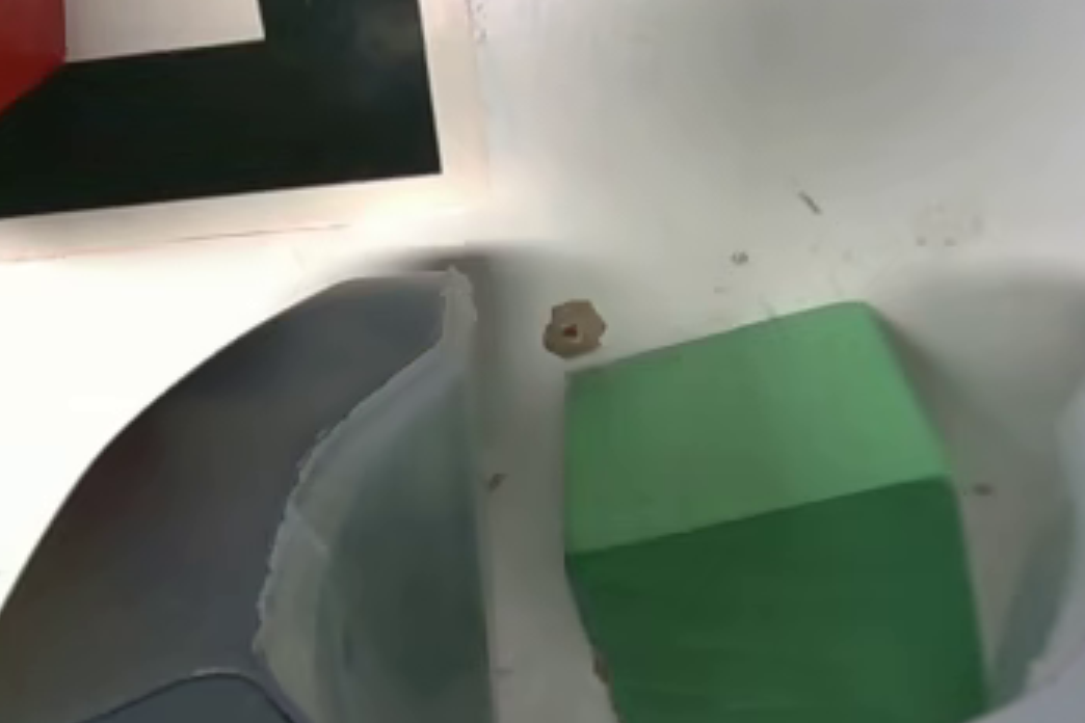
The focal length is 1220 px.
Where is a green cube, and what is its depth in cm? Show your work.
Pixel: (765, 528)
Opposite edges: (579, 601), (955, 500)
Apparent size = √((955 − 579)² + (601 − 500)²) = 389 px
Physical size ≈ 3.9 cm
Depth = focal length × physical size ÷ apparent size = 1220 × 3.9 ÷ 389 = 12.2 cm
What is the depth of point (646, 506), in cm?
12.9
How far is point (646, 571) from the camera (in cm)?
12.6
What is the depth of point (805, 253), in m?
0.15
